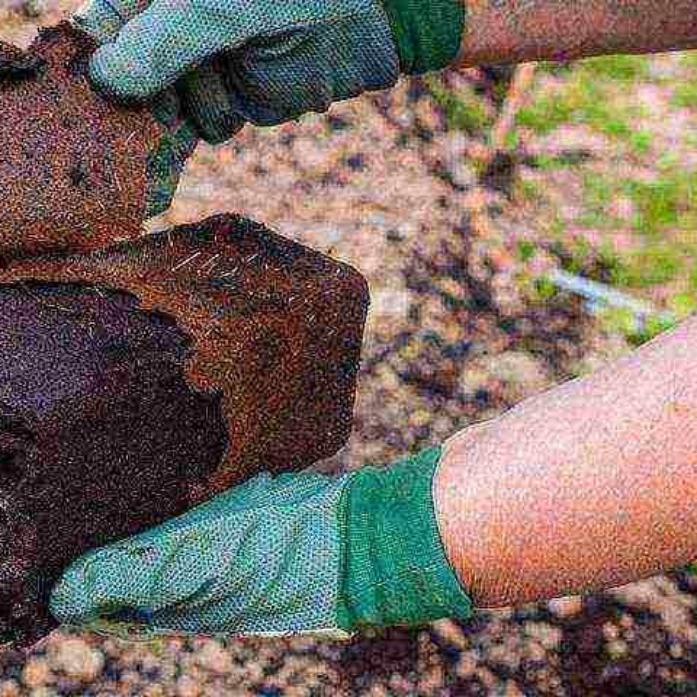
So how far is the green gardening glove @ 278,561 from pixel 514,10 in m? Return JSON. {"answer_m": 0.366}
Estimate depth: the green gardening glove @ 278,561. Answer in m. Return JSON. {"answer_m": 0.875}
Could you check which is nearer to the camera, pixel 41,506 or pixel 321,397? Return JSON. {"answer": "pixel 41,506"}
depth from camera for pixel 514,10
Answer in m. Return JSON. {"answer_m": 1.051}
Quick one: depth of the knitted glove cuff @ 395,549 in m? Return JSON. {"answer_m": 0.851}
